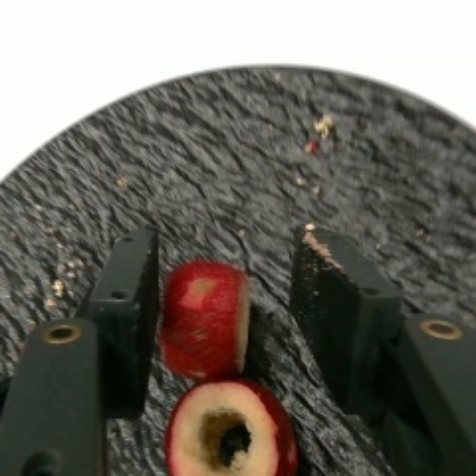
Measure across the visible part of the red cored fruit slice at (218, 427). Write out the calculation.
Actual size ≈ 2.7 cm
Endpoints: (169, 427), (290, 427)
Apparent size = 290 - 169 = 121 px
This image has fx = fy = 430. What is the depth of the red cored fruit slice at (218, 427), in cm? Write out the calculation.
Distance from the camera = focal length · actual size / apparent size = 430 · 2.7 / 121 = 9.6 cm
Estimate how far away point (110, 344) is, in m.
0.07
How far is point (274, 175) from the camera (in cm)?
14.1
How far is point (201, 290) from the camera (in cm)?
9.1
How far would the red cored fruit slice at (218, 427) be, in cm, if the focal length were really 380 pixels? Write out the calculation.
Distance from the camera = focal length · actual size / apparent size = 380 · 2.7 / 121 = 8.5 cm
